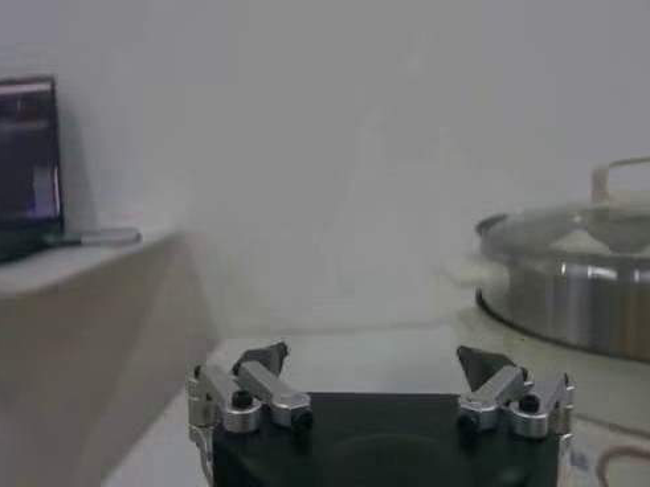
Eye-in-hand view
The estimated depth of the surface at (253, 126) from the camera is 29.9in.
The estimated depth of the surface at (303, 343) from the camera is 28.8in.
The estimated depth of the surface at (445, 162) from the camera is 28.4in.
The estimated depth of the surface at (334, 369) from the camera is 24.8in.
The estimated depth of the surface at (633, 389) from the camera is 11.1in.
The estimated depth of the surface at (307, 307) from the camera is 30.9in.
